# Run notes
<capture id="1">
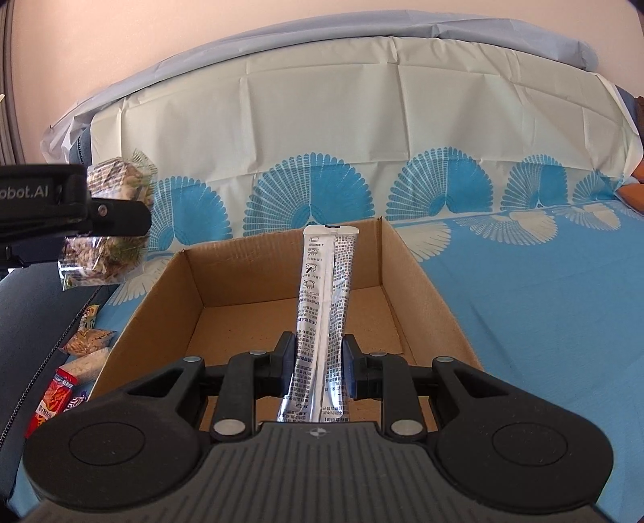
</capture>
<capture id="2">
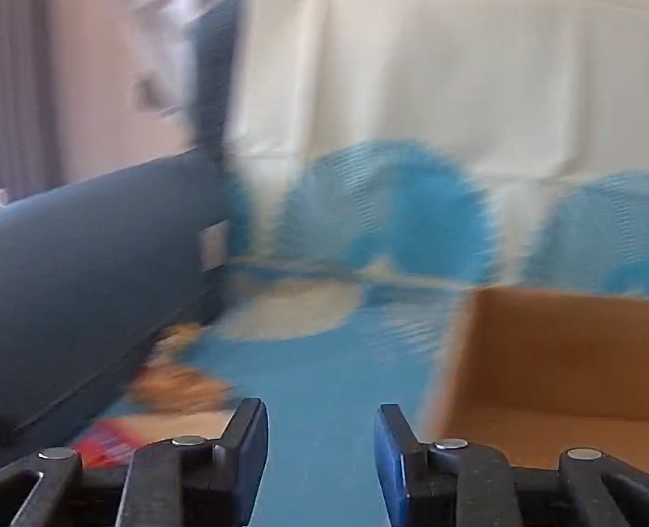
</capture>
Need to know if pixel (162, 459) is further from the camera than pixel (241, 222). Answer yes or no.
No

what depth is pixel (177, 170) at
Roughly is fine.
Roughly 71 cm

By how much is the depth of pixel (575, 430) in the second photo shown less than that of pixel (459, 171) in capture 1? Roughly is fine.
17 cm

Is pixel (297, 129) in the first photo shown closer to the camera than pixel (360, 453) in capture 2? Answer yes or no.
No

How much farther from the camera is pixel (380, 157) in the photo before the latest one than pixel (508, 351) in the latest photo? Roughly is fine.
14 cm

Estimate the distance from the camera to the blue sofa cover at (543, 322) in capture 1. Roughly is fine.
Roughly 32 cm

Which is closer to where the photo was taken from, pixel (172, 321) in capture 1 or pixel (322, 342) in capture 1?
Pixel (322, 342) in capture 1

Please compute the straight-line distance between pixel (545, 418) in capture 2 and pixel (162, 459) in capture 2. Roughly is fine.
Roughly 41 cm

